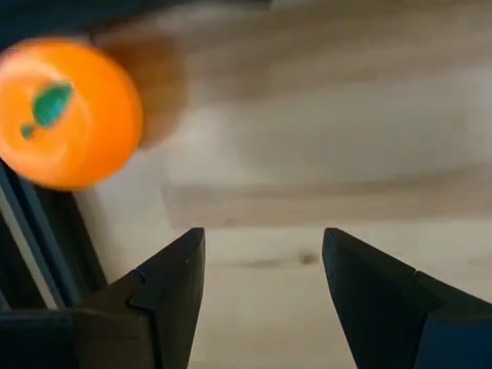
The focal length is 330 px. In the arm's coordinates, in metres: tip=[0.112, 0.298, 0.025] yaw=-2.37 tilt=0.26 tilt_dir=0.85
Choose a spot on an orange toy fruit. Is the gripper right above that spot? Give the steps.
Orange toy fruit: pixel (62, 113)
Where the gripper would land: (286, 200)
Error right in the image ≈ -0.065 m
Error up in the image ≈ 0.042 m
Image right, in the arm's axes = (cos(yaw), sin(yaw)) = (cos(-2.37), sin(-2.37)) = (-0.717, -0.697)
Image up, in the arm's axes = (-sin(yaw), cos(yaw)) = (0.697, -0.717)
Move = error right · image right + error up · image up = -0.065 · (-0.717, -0.697) + 0.042 · (0.697, -0.717) = (0.076, 0.015) m
New position = tip + move = (0.112, 0.298) + (0.076, 0.015) = (0.188, 0.313) m
Distance to move = √(0.076² + 0.015²) = 0.077 m
Lined up (within 0.02 m)? 0.077 ≥ 0.02, so no
